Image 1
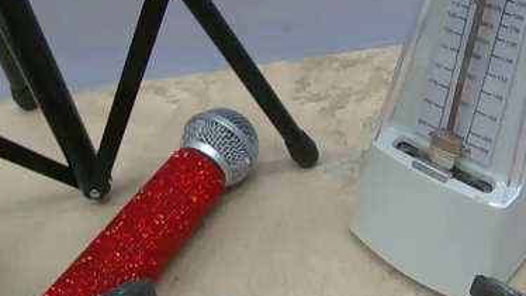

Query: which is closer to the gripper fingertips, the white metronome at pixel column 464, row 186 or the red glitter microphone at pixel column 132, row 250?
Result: The white metronome.
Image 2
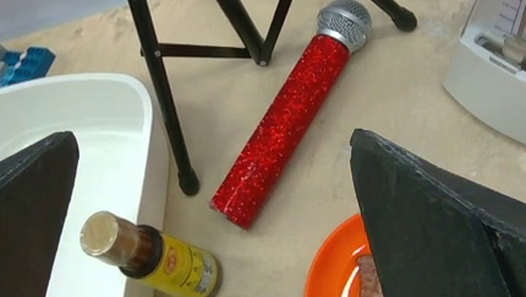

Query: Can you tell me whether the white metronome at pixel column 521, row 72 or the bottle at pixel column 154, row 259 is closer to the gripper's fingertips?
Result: The bottle.
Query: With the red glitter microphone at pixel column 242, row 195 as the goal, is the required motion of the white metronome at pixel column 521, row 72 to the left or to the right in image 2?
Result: Left.
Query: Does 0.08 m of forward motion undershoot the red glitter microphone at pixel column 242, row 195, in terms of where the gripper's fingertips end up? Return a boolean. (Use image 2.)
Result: True
